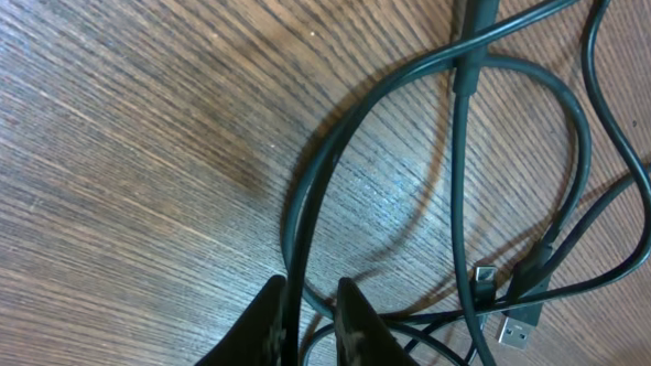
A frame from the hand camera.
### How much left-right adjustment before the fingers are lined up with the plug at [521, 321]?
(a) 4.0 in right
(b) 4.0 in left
a

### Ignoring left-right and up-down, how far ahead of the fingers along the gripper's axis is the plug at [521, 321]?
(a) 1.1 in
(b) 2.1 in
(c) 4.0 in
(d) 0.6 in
b

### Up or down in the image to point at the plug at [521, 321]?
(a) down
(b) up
a

